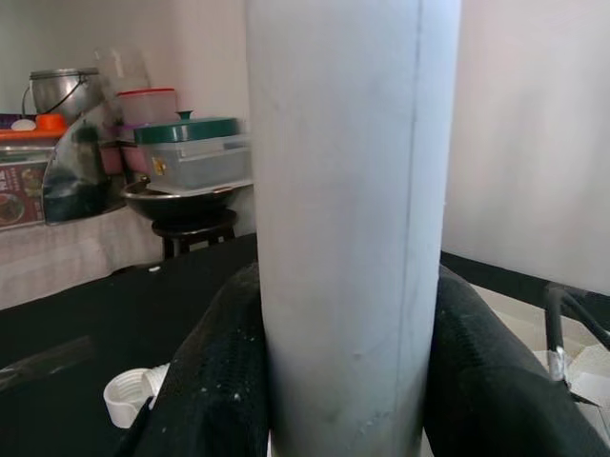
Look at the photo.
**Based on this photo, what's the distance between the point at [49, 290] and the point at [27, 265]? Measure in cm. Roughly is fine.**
About 9cm.

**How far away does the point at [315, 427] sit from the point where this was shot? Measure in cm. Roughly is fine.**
The camera is 6cm from the point at [315, 427].

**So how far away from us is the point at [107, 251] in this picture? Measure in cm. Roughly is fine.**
About 113cm from the camera.

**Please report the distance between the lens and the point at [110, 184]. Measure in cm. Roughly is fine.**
Around 116cm.

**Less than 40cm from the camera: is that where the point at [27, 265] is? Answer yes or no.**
No

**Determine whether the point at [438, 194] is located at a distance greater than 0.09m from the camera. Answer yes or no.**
No

